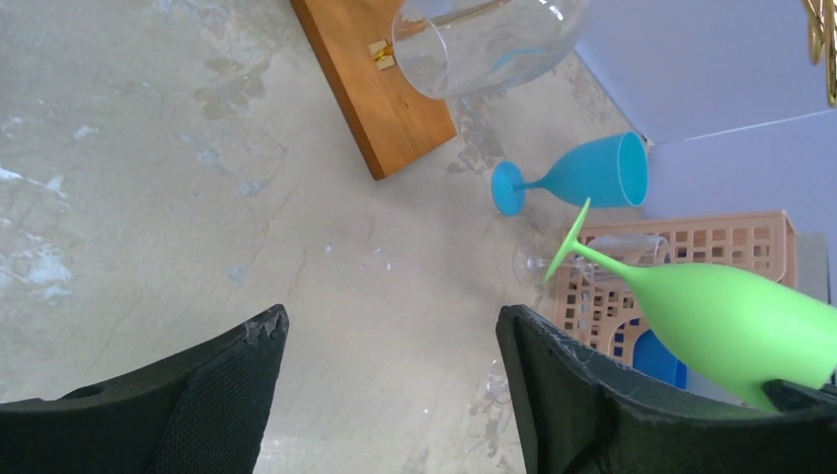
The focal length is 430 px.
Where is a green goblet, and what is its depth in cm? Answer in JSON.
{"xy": [745, 330], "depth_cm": 25.8}
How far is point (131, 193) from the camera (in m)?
0.285
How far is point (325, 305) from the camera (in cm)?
38.1
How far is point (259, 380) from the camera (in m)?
0.122
